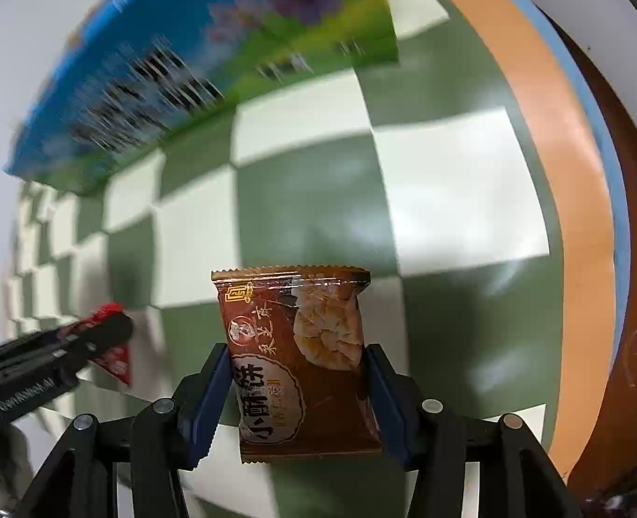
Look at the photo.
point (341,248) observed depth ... 13 cm.
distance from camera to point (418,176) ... 12 cm.
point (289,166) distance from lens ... 14 cm.
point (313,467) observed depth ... 12 cm.
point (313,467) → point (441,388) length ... 8 cm.
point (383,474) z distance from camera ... 11 cm.
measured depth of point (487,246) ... 11 cm.
